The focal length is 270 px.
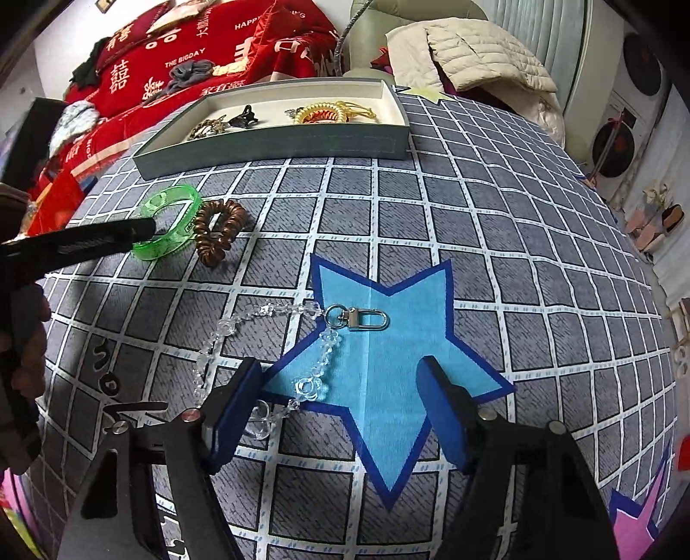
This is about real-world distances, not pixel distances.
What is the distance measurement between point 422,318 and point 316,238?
0.082 m

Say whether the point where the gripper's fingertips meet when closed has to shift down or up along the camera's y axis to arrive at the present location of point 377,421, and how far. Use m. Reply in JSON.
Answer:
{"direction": "down", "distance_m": 0.021}

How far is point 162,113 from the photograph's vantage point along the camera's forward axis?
79.8 centimetres

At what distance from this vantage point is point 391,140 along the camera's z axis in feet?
0.660

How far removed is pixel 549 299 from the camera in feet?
0.461

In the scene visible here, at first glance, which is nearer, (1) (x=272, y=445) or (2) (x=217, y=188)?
(1) (x=272, y=445)

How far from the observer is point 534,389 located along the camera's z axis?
0.111 meters

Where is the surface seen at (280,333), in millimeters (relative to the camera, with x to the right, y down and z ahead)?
(-29, 20, 134)

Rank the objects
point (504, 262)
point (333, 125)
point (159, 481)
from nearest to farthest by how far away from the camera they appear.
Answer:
point (159, 481), point (504, 262), point (333, 125)

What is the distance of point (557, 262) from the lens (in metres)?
0.158

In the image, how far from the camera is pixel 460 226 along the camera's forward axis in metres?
0.174

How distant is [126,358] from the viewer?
0.123 m

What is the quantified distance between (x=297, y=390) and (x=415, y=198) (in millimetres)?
159

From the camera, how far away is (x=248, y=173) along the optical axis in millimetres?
211

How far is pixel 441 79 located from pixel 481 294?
66.1 centimetres

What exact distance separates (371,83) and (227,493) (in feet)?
1.548

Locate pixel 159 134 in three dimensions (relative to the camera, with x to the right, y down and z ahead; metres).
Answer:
(-0.225, -0.203, 0.233)

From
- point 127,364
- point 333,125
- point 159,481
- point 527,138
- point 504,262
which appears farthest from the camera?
point 527,138

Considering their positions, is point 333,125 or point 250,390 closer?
point 250,390

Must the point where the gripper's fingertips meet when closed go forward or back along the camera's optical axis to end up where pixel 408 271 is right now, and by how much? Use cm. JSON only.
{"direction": "forward", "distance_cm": 2.3}

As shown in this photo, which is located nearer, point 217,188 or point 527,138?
point 217,188

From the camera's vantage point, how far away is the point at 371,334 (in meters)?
0.133

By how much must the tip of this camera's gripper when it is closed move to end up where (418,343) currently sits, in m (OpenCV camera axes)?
(0.040, -0.011, 0.000)

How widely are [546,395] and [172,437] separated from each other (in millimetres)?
175

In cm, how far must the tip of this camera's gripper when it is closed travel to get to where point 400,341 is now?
3.3

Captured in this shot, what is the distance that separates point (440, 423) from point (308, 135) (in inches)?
8.96

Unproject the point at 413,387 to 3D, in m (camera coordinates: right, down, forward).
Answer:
(0.036, 0.044, 0.118)
